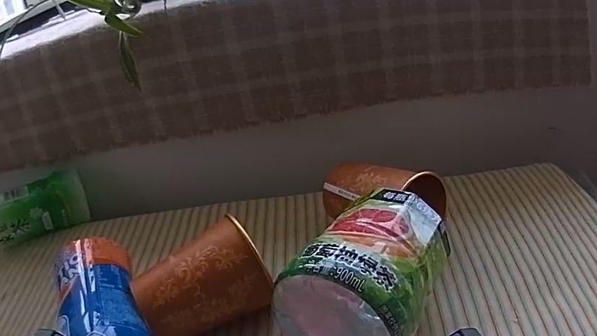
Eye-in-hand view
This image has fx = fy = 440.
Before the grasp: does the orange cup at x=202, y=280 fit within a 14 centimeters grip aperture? yes
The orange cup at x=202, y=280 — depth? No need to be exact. approximately 11 inches
